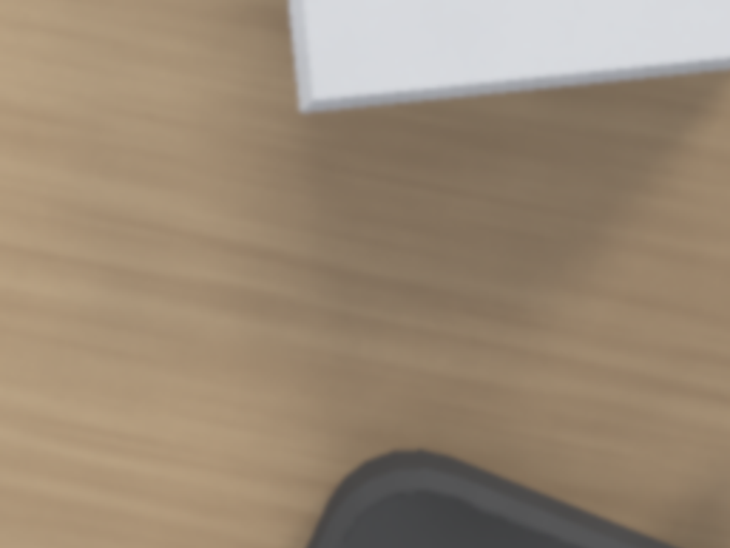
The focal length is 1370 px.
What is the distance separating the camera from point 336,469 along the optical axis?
0.517 feet

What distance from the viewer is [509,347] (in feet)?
0.507

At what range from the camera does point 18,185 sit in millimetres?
146

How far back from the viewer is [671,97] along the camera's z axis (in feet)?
0.484

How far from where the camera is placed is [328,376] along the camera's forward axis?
154 millimetres

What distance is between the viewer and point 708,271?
0.503 feet

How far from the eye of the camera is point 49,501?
15.7cm
